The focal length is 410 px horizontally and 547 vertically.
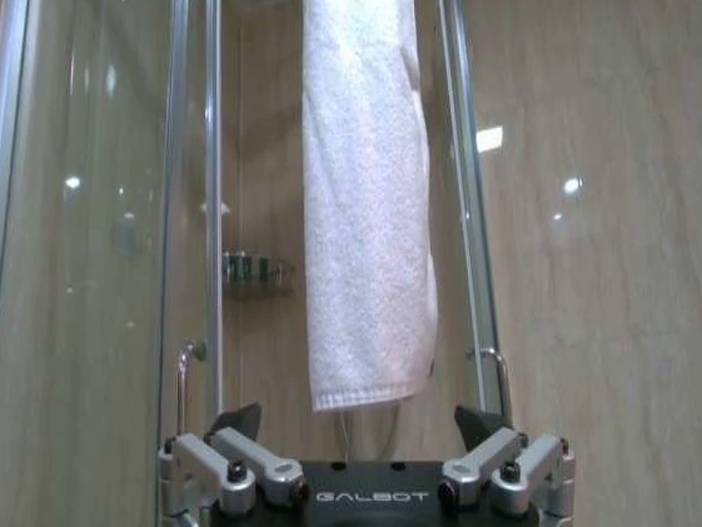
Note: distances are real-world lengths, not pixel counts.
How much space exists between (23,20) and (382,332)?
83.5cm

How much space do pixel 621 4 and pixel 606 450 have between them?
3.182ft

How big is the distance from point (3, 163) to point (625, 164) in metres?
1.46

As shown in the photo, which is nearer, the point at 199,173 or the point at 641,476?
the point at 199,173

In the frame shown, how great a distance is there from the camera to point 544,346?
1134 millimetres

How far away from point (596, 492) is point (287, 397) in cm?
89.2

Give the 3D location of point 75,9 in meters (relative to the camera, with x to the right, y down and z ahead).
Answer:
(-0.575, -0.397, 0.840)

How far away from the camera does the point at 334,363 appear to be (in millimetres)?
467

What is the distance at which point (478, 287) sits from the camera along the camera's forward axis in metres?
0.82

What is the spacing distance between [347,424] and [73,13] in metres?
1.02

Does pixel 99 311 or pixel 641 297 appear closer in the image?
pixel 99 311

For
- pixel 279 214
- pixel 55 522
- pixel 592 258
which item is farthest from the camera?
pixel 279 214

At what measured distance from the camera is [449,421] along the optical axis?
3.772 feet

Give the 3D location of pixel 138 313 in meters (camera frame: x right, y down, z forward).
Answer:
(-0.301, 0.053, 0.563)

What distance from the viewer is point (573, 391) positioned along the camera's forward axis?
109.1 cm

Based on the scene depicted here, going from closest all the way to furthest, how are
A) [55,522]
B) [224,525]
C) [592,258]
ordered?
1. [224,525]
2. [55,522]
3. [592,258]

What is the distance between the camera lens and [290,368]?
4.426 ft

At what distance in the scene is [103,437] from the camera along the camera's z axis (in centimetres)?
54.5

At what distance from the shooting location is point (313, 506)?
0.372 ft

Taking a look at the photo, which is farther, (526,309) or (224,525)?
(526,309)

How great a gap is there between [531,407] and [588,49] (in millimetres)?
818

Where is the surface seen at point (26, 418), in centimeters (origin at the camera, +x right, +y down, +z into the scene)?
(-49.2, 17.7, 59.3)

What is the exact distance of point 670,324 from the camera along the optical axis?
1060mm
